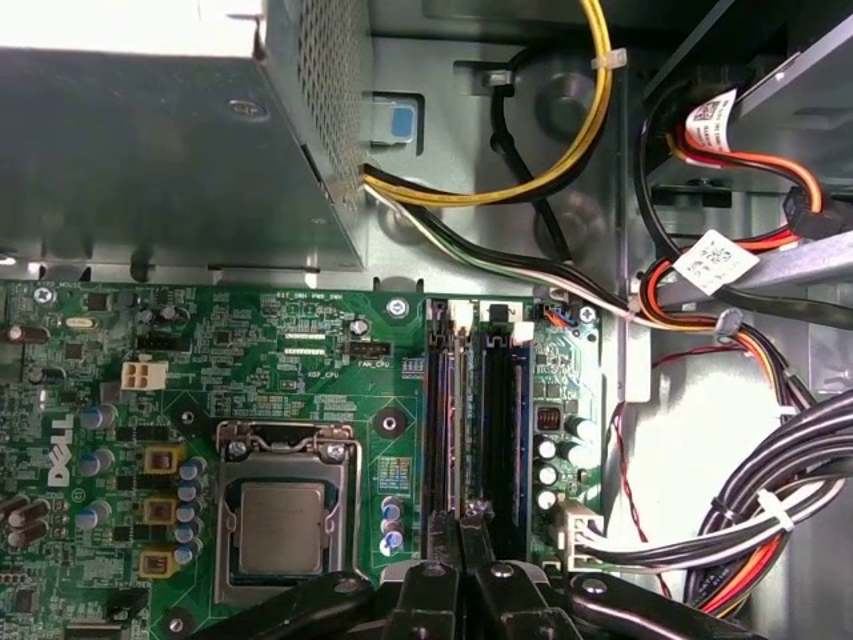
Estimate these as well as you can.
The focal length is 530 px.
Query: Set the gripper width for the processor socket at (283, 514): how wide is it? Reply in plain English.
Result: 1.2 inches
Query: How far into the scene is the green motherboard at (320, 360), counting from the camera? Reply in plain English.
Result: Its depth is about 7.8 inches.
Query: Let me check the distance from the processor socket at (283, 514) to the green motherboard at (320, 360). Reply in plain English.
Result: approx 2.2 inches
